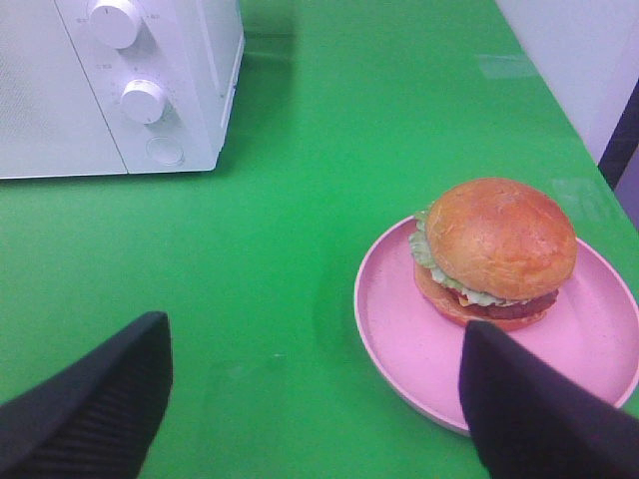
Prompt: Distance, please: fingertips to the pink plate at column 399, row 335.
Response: 280 mm.

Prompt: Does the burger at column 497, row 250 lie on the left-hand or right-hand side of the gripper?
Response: Right.

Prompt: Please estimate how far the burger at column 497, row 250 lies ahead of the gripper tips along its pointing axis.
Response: 192 mm.

